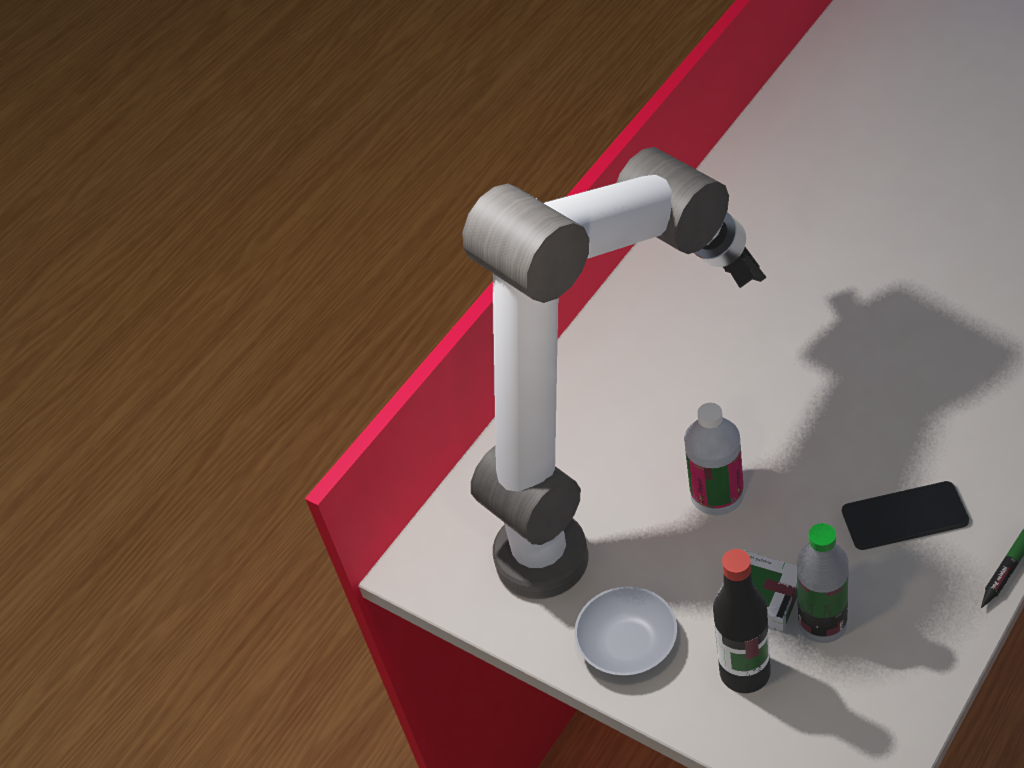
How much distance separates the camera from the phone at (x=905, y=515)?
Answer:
approx. 1.9 metres
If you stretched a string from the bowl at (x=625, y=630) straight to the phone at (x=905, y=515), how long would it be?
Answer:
approx. 0.4 metres
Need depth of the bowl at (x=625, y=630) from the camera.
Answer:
approx. 1.9 metres
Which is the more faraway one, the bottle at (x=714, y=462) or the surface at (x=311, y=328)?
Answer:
the surface at (x=311, y=328)
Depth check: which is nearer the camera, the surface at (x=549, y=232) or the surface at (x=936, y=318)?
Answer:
the surface at (x=549, y=232)
